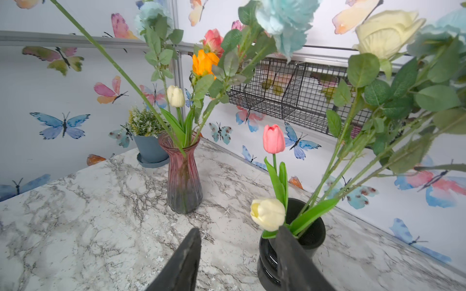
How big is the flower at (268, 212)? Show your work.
True span ≈ 3.3 cm
Endpoints: (268, 198), (268, 230)
Span in the image = 230 - 198 = 32 px
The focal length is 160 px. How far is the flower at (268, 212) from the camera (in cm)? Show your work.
Depth = focal length × true span / span in the image = 160 × 3.3 / 32 = 16.5 cm
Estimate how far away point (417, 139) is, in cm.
20.7
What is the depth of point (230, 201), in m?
0.529
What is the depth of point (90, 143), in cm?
64.4
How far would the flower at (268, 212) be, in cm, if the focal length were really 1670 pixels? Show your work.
Depth = focal length × true span / span in the image = 1670 × 3.3 / 32 = 172.2 cm
